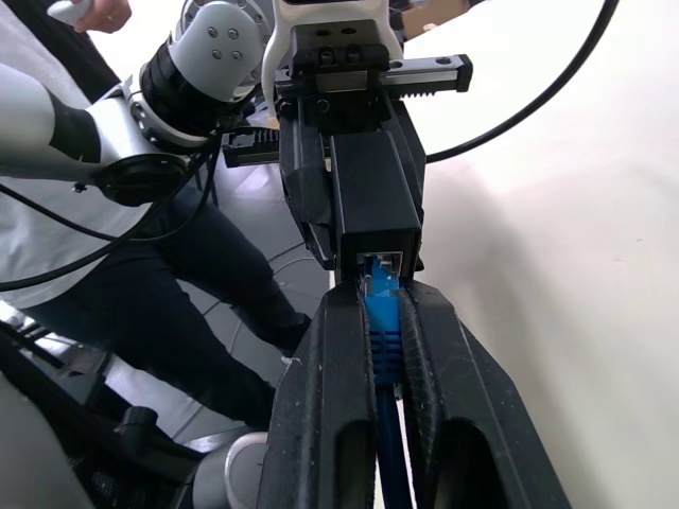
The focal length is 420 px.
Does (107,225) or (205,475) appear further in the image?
(107,225)

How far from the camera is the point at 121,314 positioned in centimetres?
65.4

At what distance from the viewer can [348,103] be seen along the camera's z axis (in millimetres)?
140

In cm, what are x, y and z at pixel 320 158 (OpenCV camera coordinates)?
(-0.4, -2.8, 12.1)

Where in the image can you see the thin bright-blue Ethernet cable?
(382, 323)

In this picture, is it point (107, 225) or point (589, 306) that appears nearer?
point (589, 306)

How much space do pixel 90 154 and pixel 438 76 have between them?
0.231 metres

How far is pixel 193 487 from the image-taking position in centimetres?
39.5

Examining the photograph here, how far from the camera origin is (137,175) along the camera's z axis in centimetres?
28.1

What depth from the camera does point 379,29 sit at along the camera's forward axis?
5.81 inches

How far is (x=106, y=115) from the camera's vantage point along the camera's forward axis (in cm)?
27.4

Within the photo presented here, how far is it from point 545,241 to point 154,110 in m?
0.248

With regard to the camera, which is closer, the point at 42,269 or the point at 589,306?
the point at 589,306

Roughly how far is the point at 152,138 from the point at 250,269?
0.608 metres

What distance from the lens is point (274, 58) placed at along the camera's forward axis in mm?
153

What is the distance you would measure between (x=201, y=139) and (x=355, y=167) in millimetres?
198

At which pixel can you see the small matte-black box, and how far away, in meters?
(375, 198), 0.099 meters

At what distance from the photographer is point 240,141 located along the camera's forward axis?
180 mm

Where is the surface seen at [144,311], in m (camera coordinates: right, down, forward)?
(-0.306, 0.093, 0.675)
